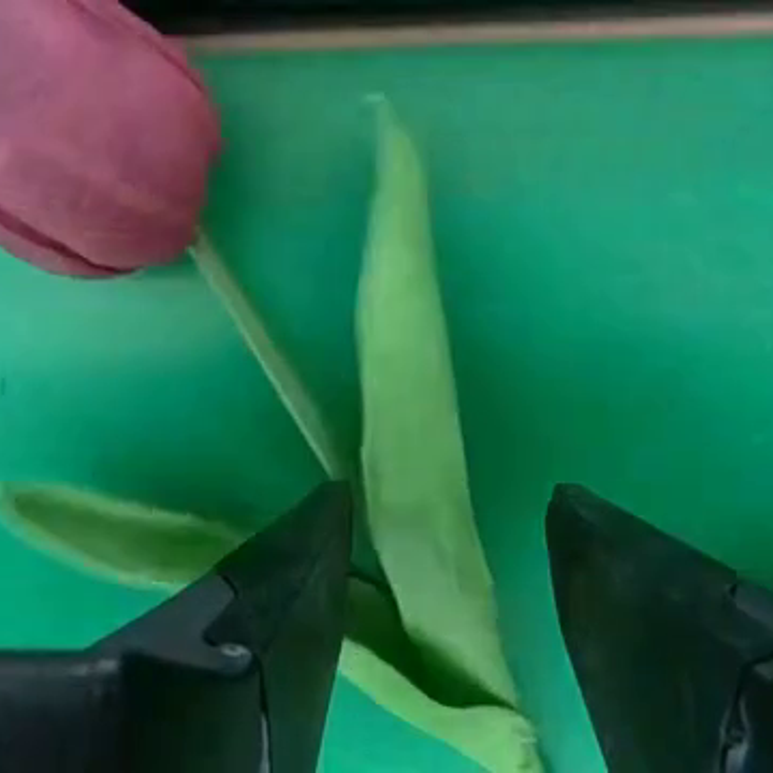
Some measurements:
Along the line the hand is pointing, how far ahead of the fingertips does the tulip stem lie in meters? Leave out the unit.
0.014
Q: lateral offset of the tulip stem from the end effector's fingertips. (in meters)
left 0.024
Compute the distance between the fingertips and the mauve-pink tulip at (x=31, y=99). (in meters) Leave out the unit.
0.079
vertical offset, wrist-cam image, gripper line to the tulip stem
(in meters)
up 0.019
